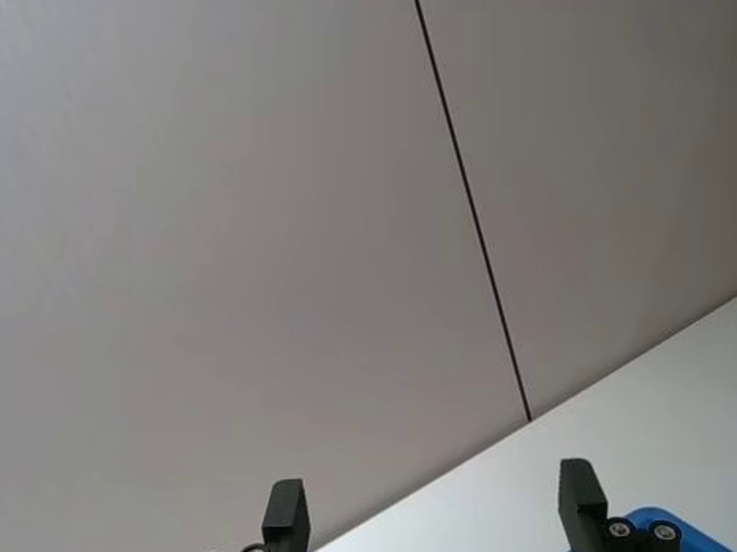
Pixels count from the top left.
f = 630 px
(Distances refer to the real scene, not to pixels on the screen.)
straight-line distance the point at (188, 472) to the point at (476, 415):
10.1 in
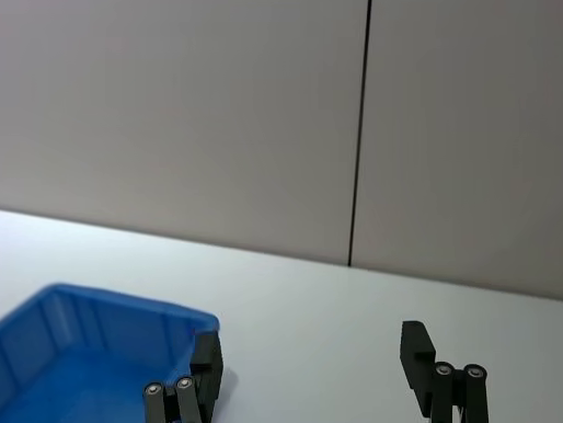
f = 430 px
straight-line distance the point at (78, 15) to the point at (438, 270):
21.6 in
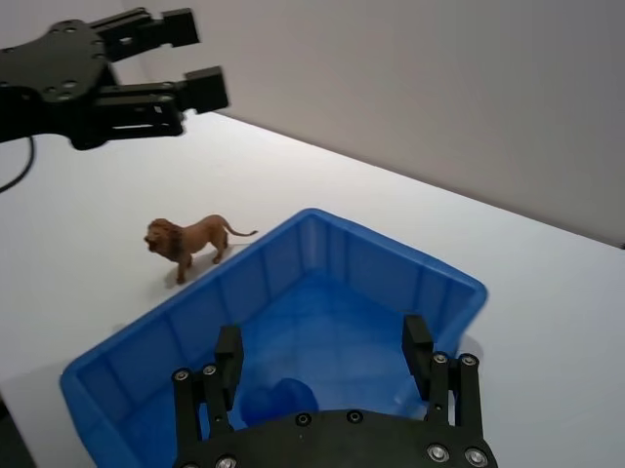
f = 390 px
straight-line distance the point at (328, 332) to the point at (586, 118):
13.0 in
